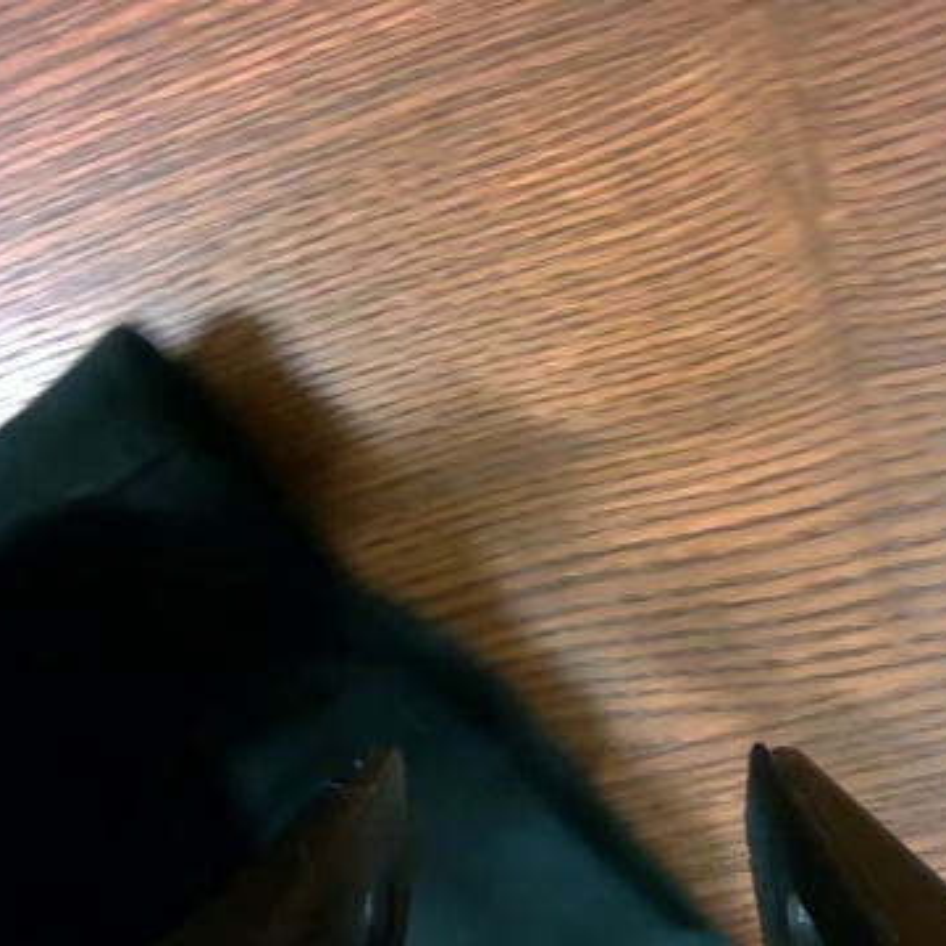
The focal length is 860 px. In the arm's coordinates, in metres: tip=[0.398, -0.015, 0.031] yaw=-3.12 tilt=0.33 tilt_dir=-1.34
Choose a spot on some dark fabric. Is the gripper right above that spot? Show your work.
Dark fabric: pixel (88, 668)
Where the gripper would land: (616, 660)
Offset right in the picture ≈ -0.088 m
Offset up in the picture ≈ -0.003 m
Picture right, in the arm's axes = (cos(yaw), sin(yaw)) = (cos(-3.12), sin(-3.12)) = (-1.000, -0.022)
Picture up, in the arm's axes = (-sin(yaw), cos(yaw)) = (0.022, -1.000)
Move = offset right × picture right + offset up × picture up = -0.088 × (-1.000, -0.022) + (-0.003) × (0.022, -1.000) = (0.088, 0.005) m
Goal = tip + move = (0.398, -0.015) + (0.088, 0.005) = (0.486, -0.010) m
Length of the move = √(0.088² + 0.005²) = 0.088 m
Lined up (within 0.02 m)? 0.088 ≥ 0.02, so no
